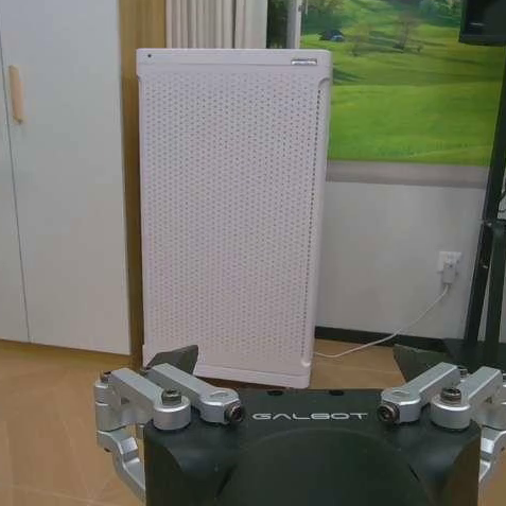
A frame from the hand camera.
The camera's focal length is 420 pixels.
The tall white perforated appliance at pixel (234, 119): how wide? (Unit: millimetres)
Looks like 550 millimetres.
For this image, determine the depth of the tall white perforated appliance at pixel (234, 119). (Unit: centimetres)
Depth: 118.1 centimetres.
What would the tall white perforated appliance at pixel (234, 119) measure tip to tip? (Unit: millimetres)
Estimated 987 millimetres.
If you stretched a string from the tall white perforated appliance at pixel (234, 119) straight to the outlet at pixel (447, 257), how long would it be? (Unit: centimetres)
Looks like 100.6 centimetres.
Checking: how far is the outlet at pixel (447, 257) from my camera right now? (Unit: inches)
It's 65.2 inches away.
